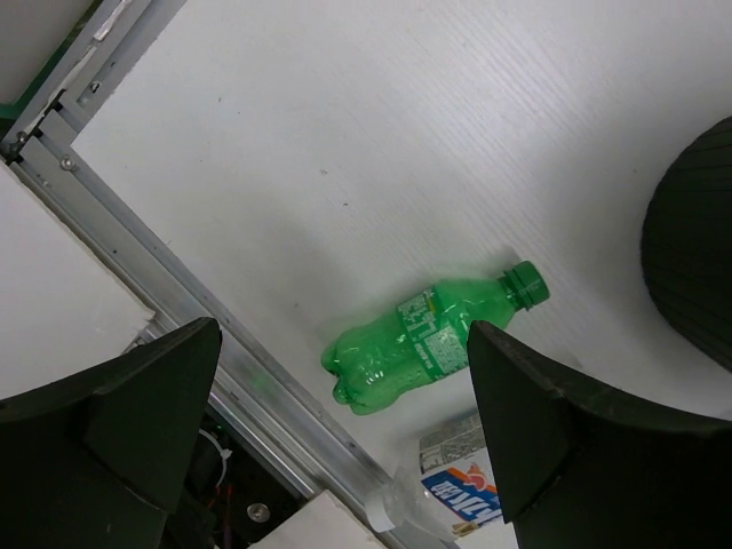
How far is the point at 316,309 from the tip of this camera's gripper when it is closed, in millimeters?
205

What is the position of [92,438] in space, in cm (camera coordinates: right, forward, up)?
(-4.7, 8.0, -2.9)

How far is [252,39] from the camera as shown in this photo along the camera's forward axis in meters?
0.31

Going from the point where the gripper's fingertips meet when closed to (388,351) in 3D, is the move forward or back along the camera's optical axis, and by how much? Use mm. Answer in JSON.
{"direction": "forward", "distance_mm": 151}

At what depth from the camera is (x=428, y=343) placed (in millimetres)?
287

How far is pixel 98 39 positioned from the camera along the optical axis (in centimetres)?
34.7

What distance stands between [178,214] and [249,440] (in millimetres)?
200

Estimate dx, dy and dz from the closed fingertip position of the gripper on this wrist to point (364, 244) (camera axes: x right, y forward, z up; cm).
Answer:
(1.1, 18.8, 4.3)

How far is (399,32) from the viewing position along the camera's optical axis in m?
0.30

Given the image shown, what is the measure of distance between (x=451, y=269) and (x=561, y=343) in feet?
0.33

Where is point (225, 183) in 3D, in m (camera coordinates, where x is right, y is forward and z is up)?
(-0.099, 0.339, 0.072)

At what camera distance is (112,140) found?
34.1 cm

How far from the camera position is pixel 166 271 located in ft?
1.24

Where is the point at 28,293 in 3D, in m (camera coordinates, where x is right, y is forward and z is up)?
(-0.274, 0.370, -0.012)

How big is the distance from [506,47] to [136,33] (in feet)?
0.89

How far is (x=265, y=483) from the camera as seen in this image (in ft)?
1.28

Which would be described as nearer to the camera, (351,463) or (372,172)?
(372,172)

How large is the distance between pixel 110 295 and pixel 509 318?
12.17 inches

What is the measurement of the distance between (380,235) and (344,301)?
5.8cm

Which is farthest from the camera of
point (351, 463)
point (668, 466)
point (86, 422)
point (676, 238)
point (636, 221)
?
point (351, 463)

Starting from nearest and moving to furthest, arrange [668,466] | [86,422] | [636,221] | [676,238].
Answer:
[668,466] < [86,422] < [676,238] < [636,221]

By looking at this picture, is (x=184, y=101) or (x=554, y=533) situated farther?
(x=184, y=101)

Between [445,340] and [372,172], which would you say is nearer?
[445,340]

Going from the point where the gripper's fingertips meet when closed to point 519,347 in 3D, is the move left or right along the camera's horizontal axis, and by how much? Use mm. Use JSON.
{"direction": "right", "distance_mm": 47}

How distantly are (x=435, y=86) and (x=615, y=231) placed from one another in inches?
6.41

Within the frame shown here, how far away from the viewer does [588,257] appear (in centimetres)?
32.1

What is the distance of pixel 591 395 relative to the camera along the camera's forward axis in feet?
0.28
